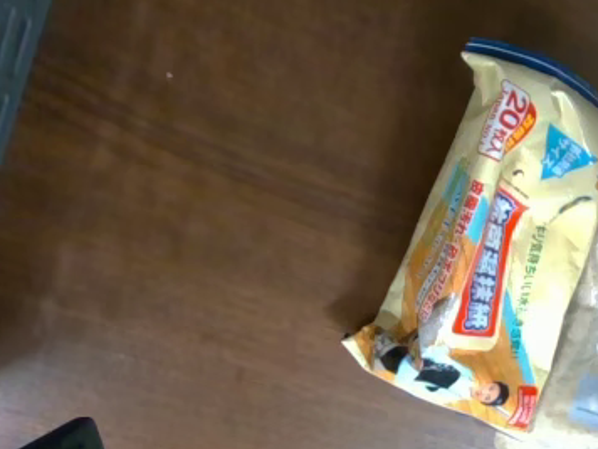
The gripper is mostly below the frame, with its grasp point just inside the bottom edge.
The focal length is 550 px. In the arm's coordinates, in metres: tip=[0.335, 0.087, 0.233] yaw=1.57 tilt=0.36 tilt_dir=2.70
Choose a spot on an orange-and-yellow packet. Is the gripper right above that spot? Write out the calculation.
Orange-and-yellow packet: pixel (459, 342)
Going straight down, the gripper lands at: (313, 255)
Error right in the picture ≈ 0.076 m
Error up in the picture ≈ -0.041 m
Picture right, in the arm's axes = (cos(yaw), sin(yaw)) = (cos(1.57), sin(1.57)) = (0.001, 1.000)
Picture up, in the arm's axes = (-sin(yaw), cos(yaw)) = (-1.000, 0.001)
Move = error right · picture right + error up · picture up = 0.076 · (0.001, 1.000) + (-0.041) · (-1.000, 0.001) = (0.041, 0.076) m
New position = tip + move = (0.335, 0.087) + (0.041, 0.076) = (0.376, 0.163) m
Length of the move = √(0.041² + 0.076²) = 0.086 m
Lined up (within 0.02 m)? 0.086 ≥ 0.02, so no
